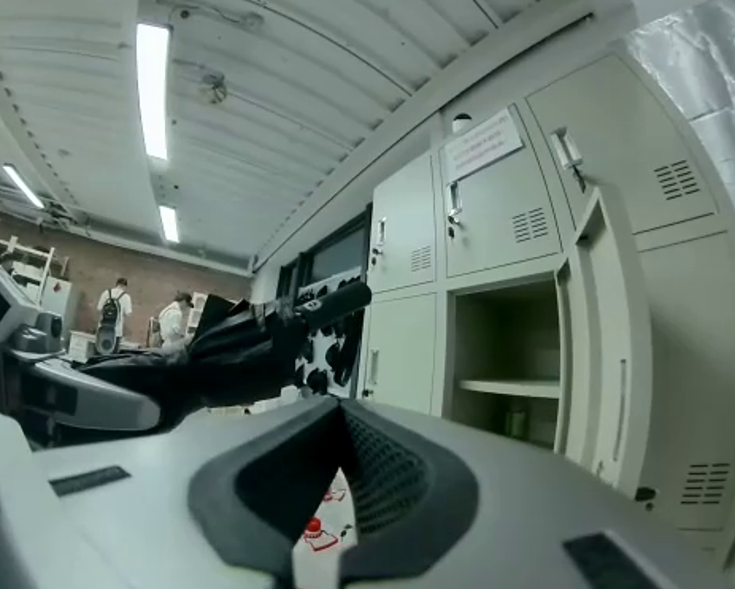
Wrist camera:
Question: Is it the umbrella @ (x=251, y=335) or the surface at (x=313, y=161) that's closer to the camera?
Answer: The umbrella @ (x=251, y=335).

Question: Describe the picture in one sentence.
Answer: A tilted wide-angle view from a gripper shows a room with pale metal lockers on the right, a folded black umbrella in front, and two people in the background on the left.

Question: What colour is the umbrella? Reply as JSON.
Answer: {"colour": "black"}

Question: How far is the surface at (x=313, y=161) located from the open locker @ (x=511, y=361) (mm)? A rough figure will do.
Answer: Roughly 2222 mm.

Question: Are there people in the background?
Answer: Yes, two people.

